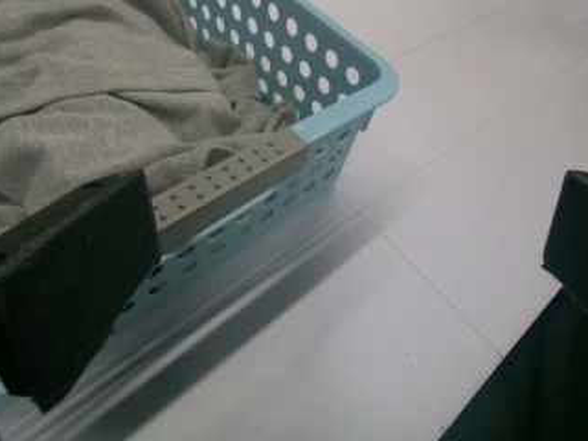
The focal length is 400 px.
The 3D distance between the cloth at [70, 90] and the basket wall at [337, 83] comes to 12.2 cm.
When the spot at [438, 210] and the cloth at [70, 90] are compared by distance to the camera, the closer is the cloth at [70, 90].
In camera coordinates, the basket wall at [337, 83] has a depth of 19.9 cm.
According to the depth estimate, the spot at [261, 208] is 18.5 cm from the camera.
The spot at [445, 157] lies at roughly 26.5 cm from the camera.
